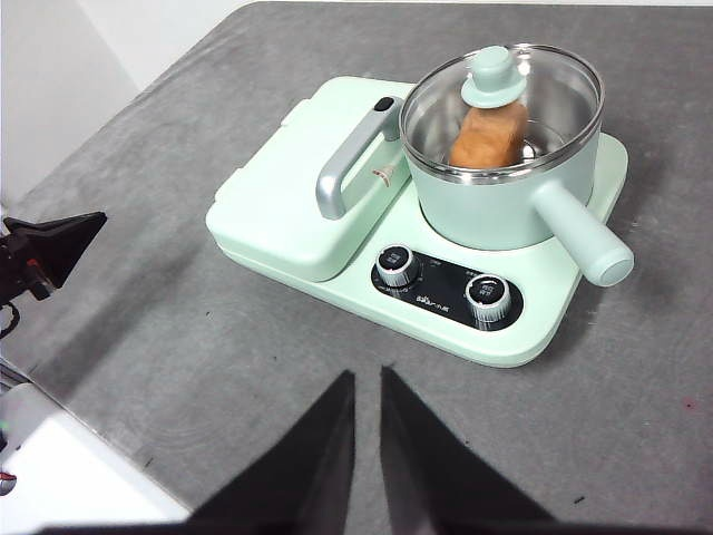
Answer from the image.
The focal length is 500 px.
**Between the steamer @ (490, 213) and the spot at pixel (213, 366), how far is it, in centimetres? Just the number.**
30.9

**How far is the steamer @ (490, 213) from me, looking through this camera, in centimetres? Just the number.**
38.6

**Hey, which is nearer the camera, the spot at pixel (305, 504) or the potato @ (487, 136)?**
spot at pixel (305, 504)

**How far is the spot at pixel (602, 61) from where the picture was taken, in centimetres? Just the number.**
61.2

